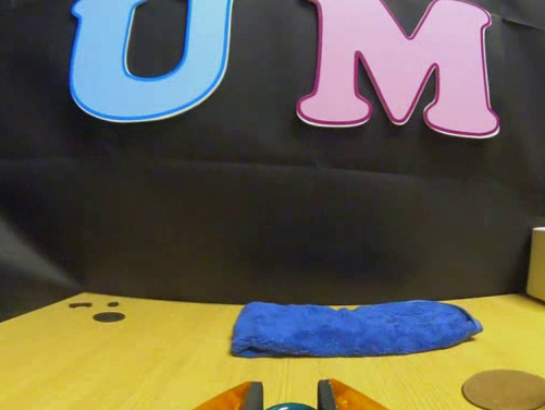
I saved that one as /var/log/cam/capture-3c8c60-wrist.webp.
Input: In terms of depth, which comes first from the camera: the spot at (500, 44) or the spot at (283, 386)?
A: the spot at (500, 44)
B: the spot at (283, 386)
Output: B
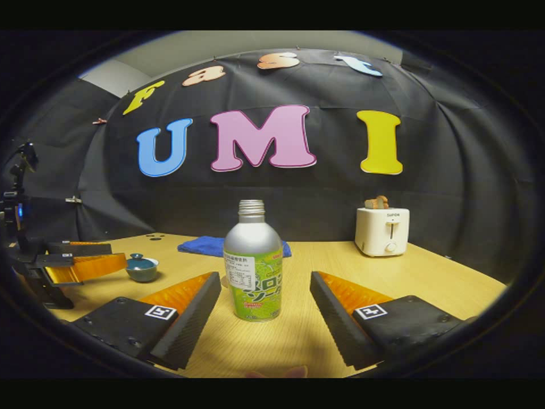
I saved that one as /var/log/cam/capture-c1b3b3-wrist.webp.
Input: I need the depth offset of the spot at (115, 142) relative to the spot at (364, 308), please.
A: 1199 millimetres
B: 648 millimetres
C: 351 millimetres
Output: B
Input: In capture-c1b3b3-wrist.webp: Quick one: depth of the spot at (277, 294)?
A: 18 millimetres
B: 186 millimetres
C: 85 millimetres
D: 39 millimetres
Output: B
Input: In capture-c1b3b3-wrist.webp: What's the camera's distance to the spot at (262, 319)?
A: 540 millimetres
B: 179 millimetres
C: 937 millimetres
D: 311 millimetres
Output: B
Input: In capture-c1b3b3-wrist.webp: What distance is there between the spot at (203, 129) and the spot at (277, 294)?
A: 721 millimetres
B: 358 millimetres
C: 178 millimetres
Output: A
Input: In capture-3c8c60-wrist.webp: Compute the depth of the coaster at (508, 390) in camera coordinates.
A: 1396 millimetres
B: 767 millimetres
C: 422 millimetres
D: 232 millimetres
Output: D
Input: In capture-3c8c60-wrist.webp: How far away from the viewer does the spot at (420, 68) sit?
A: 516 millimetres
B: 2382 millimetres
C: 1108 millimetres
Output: A
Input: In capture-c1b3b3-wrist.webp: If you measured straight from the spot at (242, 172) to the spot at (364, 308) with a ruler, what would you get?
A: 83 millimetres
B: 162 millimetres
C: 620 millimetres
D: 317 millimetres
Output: C
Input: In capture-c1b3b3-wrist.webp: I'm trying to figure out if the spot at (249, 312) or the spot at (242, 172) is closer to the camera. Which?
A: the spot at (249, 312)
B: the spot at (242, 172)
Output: A
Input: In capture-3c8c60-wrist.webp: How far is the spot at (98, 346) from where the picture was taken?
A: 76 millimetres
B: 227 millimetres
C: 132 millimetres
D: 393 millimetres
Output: D
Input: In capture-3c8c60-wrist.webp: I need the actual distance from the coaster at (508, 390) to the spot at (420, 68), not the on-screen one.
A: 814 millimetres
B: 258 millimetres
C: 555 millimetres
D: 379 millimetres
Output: C
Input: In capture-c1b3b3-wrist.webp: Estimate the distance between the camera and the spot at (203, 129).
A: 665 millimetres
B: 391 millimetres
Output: A
